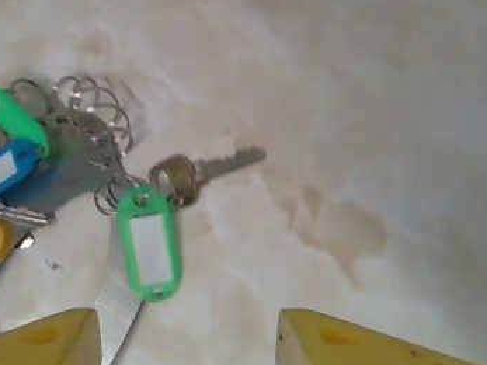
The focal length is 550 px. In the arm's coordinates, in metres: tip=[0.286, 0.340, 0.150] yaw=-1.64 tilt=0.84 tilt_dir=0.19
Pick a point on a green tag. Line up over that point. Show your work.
Green tag: pixel (146, 222)
Going straight down, the gripper lands at: (284, 333)
Error right in the image ≈ -0.055 m
Error up in the image ≈ 0.045 m
Image right, in the arm's axes = (cos(yaw), sin(yaw)) = (cos(-1.64), sin(-1.64)) = (-0.069, -0.998)
Image up, in the arm's axes = (-sin(yaw), cos(yaw)) = (0.998, -0.069)
Move = error right × image right + error up × image up = -0.055 × (-0.069, -0.998) + 0.045 × (0.998, -0.069) = (0.049, 0.052) m
Goal = tip + move = (0.286, 0.340) + (0.049, 0.052) = (0.335, 0.392) m
Distance to move = √(0.049² + 0.052²) = 0.071 m
Lined up to begin with (within 0.02 m)? 0.071 ≥ 0.02, so no
